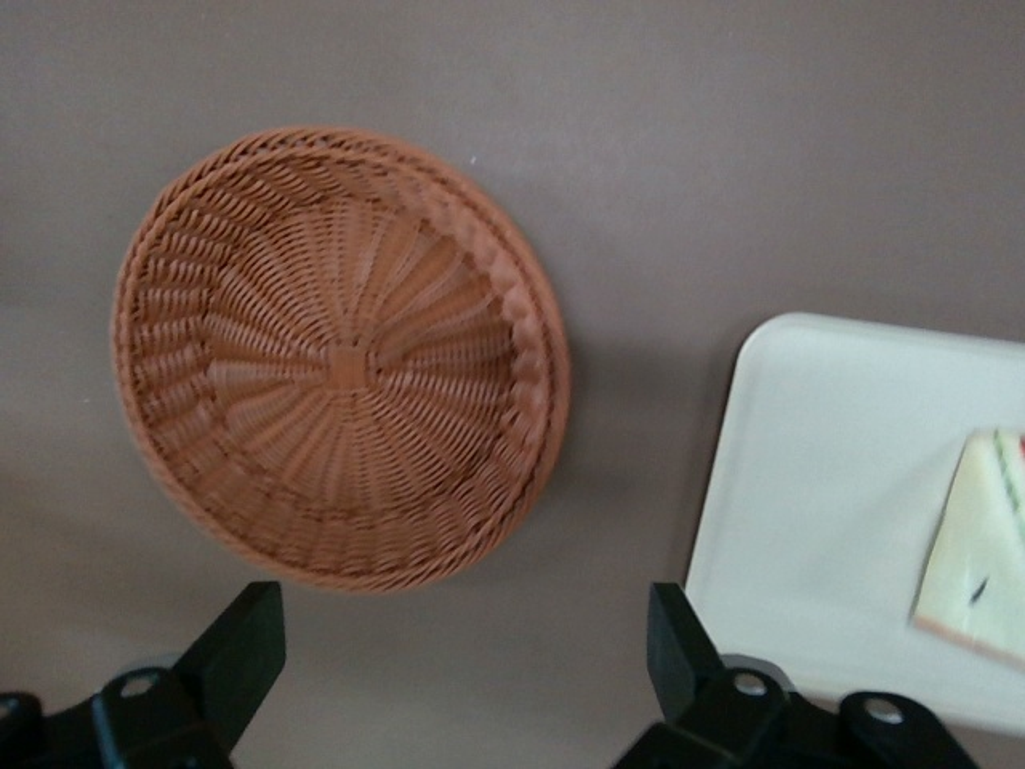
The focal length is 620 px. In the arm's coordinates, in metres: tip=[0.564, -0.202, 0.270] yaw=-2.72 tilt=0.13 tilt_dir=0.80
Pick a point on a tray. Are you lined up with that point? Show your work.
Tray: at (817, 515)
Spot straight below the gripper: (537, 402)
Gap right in the picture ~ 0.186 m
Gap up in the picture ~ -0.086 m
Picture right, in the arm's axes = (cos(yaw), sin(yaw)) = (cos(-2.72), sin(-2.72)) = (-0.912, -0.409)
Picture up, in the arm's axes = (-sin(yaw), cos(yaw)) = (0.409, -0.912)
Move = gap right * picture right + gap up * picture up = 0.186 * (-0.912, -0.409) + (-0.086) * (0.409, -0.912) = (-0.205, 0.002) m
Target = tip + move = (0.564, -0.202) + (-0.205, 0.002) = (0.359, -0.200) m
Length of the move = sqrt((-0.205)**2 + 0.002**2) = 0.205 m
Lined up (within 0.02 m)? 0.205 >= 0.02, so no
